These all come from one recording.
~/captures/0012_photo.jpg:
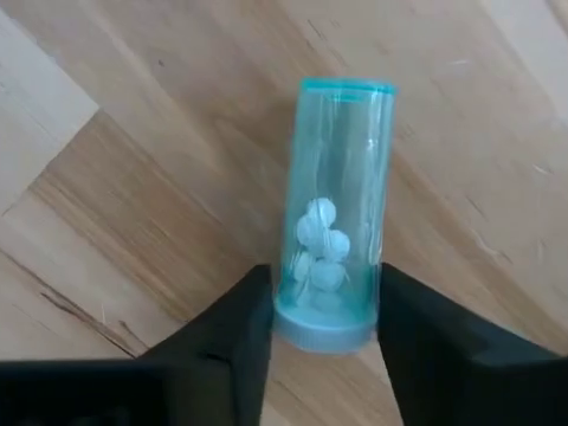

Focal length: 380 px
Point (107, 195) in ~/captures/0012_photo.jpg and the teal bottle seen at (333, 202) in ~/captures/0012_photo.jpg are 6 cm apart.
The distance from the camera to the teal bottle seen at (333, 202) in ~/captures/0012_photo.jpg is 9 cm.
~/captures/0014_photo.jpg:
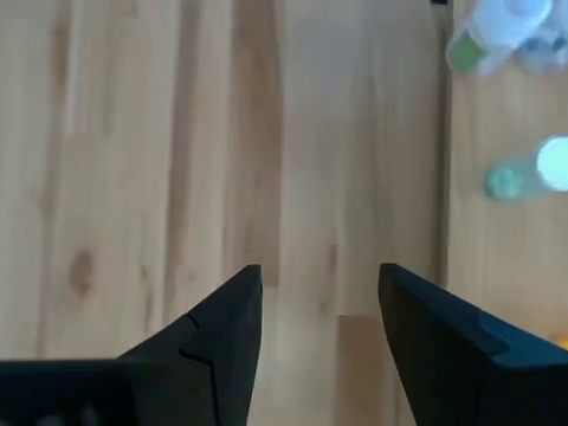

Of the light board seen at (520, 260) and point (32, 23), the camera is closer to the light board seen at (520, 260).
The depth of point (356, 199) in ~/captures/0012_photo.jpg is 9 cm.
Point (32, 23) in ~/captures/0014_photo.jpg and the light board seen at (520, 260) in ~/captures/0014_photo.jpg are 41 cm apart.
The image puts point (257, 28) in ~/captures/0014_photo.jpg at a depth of 31 cm.
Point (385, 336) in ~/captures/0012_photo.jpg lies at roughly 9 cm from the camera.
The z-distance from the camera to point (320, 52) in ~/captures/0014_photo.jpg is 31 cm.
